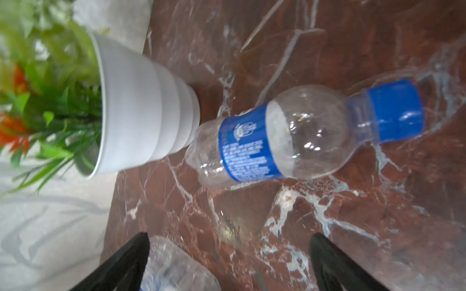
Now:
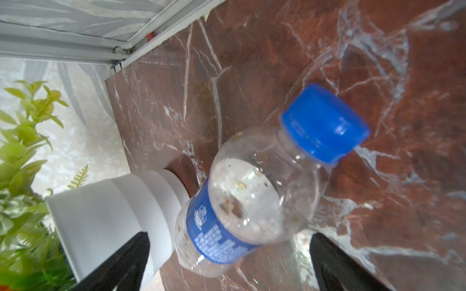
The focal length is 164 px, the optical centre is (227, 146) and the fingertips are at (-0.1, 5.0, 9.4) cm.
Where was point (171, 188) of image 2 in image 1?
[192, 105]
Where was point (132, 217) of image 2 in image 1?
[159, 106]
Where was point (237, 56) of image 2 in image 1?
[335, 26]
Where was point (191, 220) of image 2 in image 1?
[228, 130]
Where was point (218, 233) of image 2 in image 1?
[257, 148]
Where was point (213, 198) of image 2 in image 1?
[272, 121]
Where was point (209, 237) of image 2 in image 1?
[243, 148]
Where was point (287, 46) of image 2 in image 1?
[384, 46]
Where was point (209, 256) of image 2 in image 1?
[228, 165]
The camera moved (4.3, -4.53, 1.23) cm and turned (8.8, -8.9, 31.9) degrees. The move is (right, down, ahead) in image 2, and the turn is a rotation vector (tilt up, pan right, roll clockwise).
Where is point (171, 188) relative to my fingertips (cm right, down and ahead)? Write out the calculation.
In image 1: (192, 105)
Lens distortion: small, but non-square pixels can throw off triangulation
Depth by eye ≈ 19.7 cm
Right of the camera ≈ -6.7 cm
Down from the camera ≈ 4.7 cm
Offset = (right, down, depth) − fingertips = (-6.7, 4.7, 19.7) − (-0.1, 5.0, 9.4) = (-6.6, -0.3, 10.3) cm
Between the fingers? no
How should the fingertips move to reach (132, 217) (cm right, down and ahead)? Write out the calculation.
In image 1: (159, 106)
Lens distortion: small, but non-square pixels can throw off triangulation
Depth by eye ≈ 15.2 cm
Right of the camera ≈ -8.8 cm
Down from the camera ≈ 6.2 cm
Offset = (right, down, depth) − fingertips = (-8.8, 6.2, 15.2) − (-0.1, 5.0, 9.4) = (-8.7, 1.2, 5.8) cm
Between the fingers? no
